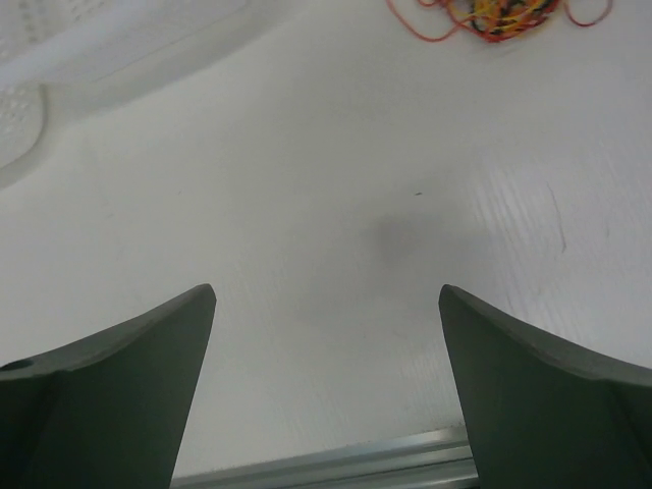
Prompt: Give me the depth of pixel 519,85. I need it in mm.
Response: 295

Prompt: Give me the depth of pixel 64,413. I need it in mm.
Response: 67

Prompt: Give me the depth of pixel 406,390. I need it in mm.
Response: 334

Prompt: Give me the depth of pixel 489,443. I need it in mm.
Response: 106

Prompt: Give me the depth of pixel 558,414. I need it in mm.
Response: 74

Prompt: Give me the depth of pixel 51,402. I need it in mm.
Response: 64

